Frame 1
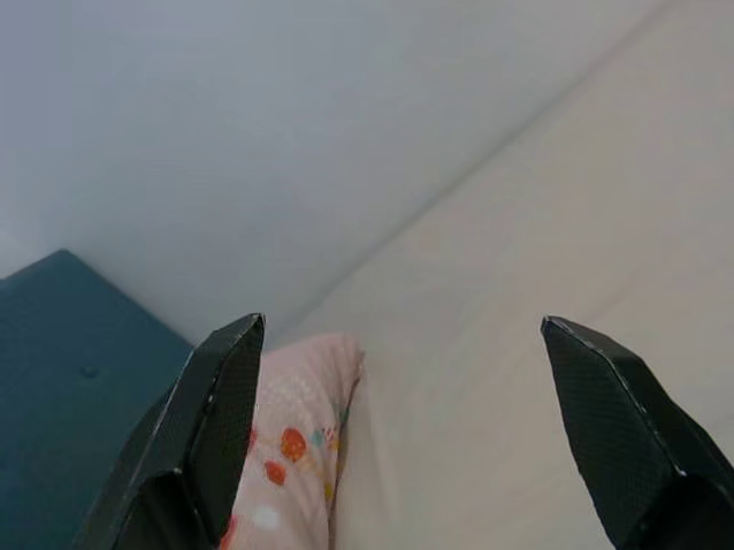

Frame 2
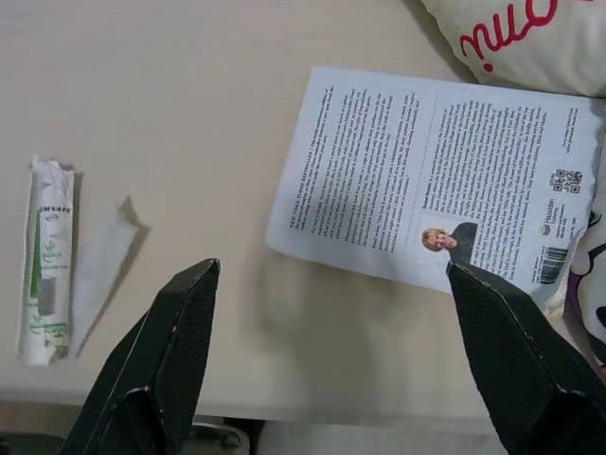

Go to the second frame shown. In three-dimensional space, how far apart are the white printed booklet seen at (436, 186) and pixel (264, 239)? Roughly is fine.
12 centimeters
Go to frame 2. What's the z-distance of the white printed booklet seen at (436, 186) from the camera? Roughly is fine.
24 centimeters
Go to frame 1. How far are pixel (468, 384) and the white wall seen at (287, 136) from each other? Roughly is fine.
62 centimeters
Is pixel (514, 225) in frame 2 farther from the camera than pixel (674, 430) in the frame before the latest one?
yes
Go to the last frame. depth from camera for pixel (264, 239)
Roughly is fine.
27 centimeters
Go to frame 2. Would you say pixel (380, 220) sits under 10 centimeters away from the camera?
no
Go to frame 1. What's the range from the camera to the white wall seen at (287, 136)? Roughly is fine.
88 centimeters
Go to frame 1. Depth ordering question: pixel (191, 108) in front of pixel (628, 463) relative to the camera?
no
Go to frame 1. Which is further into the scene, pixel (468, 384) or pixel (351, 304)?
pixel (351, 304)
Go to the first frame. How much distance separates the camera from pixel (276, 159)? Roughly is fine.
90 centimeters
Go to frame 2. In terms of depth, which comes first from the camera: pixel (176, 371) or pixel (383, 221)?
pixel (176, 371)
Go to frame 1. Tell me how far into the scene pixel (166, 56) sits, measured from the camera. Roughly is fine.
85 centimeters
